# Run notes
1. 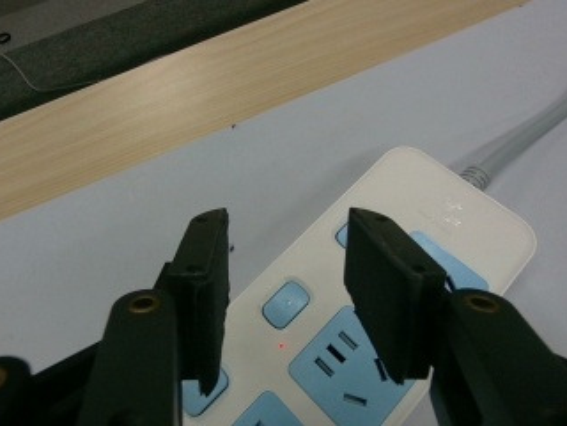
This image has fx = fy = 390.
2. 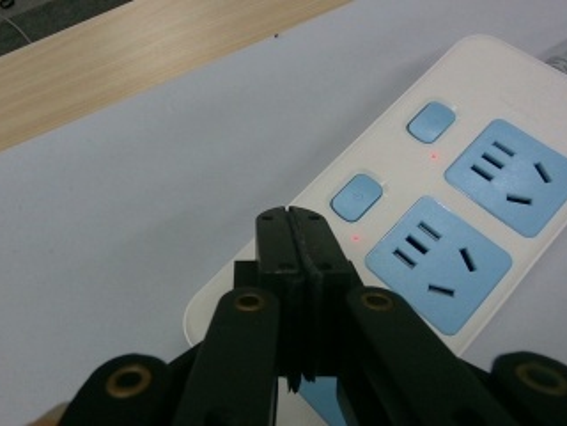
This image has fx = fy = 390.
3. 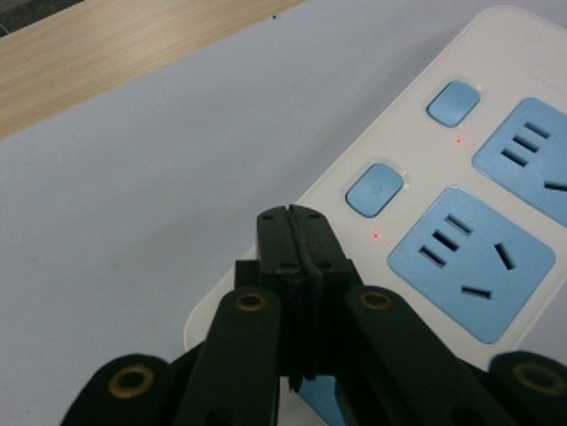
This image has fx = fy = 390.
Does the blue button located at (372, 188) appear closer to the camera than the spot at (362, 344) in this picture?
no
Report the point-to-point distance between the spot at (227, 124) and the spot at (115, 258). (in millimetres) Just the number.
72
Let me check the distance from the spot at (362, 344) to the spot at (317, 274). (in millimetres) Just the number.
17
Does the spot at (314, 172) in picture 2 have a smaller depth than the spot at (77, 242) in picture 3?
no
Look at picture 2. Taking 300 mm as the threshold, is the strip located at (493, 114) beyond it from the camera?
no
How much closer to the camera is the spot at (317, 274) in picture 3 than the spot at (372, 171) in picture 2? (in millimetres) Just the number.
62
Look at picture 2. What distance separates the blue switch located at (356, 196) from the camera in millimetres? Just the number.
135
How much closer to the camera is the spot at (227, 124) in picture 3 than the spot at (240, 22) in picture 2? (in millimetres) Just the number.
74
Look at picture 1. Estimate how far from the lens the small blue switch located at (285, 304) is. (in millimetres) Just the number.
146
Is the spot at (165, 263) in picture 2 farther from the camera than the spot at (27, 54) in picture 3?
no
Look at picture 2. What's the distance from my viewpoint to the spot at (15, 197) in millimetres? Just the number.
175
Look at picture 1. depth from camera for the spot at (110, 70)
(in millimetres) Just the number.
1234
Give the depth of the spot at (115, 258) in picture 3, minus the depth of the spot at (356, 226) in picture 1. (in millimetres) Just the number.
50
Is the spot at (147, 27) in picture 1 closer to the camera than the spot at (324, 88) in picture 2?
no
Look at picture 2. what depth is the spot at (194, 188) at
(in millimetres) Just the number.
172
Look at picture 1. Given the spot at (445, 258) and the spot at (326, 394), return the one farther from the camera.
spot at (445, 258)
